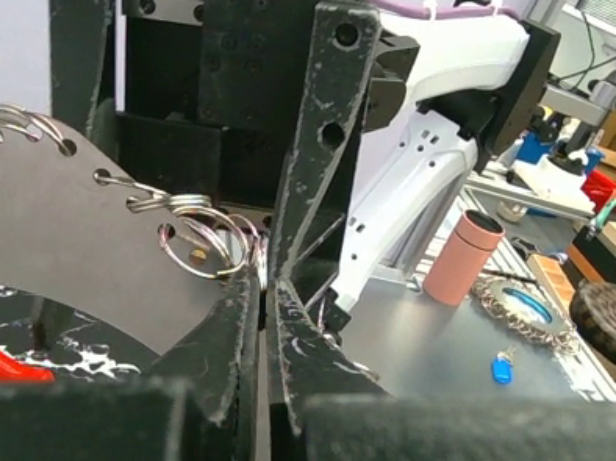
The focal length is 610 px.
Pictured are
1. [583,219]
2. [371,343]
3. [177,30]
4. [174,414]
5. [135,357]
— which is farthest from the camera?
[583,219]

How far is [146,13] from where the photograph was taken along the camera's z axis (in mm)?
212

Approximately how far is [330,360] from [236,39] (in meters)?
0.146

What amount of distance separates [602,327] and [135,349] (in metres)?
1.145

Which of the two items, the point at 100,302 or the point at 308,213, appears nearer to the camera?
the point at 100,302

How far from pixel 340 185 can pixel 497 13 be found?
350 mm

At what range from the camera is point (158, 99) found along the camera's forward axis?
23.1cm

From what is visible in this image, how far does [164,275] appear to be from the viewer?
0.468ft

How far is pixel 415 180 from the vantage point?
55.2 cm

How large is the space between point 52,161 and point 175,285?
0.132ft

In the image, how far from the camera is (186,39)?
22.1 centimetres

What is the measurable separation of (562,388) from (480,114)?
0.482 meters

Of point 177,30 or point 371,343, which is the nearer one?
point 177,30

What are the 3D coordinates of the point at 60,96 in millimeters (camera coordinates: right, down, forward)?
(-83, -45, 197)

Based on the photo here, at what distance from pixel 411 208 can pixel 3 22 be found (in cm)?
51.2

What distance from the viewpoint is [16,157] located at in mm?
132

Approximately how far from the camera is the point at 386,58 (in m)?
0.334

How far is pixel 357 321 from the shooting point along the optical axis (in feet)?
2.641

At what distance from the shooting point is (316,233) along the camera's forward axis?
21.9 centimetres

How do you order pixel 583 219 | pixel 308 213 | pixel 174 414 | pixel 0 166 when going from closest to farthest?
pixel 174 414 → pixel 0 166 → pixel 308 213 → pixel 583 219

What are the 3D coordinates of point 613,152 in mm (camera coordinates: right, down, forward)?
(2146, -552, 4374)

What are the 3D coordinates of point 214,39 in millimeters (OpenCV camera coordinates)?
(-32, -66, 207)

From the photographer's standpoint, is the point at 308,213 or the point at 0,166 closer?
the point at 0,166
